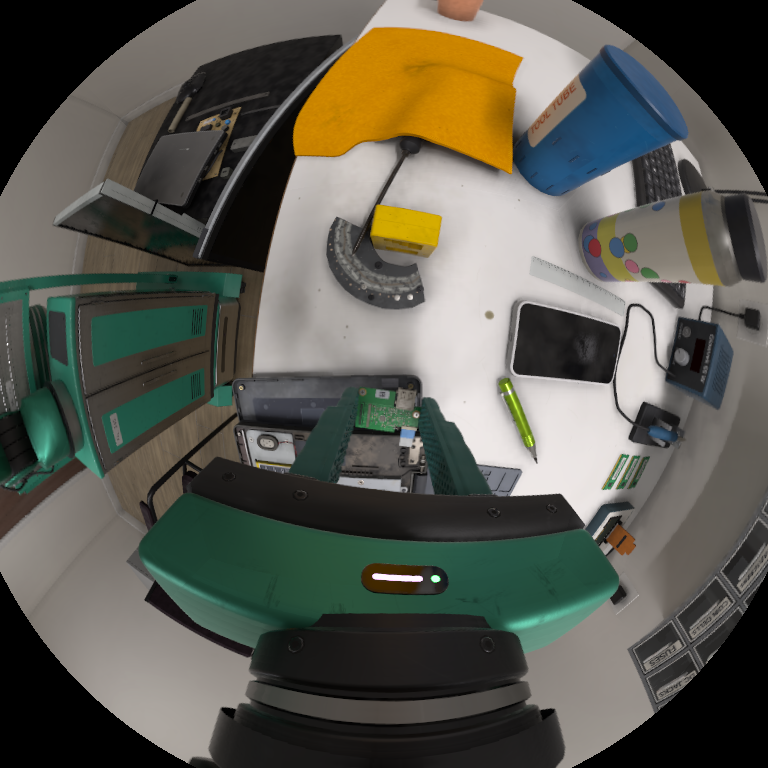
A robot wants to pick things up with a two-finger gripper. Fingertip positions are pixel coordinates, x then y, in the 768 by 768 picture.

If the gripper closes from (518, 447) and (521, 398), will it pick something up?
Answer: No

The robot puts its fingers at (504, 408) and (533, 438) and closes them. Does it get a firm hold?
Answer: No

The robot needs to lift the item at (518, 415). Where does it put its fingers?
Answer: [[505, 433], [533, 414]]

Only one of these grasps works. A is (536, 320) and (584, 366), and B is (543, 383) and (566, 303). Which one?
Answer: B

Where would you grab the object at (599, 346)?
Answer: [[562, 386], [575, 305]]

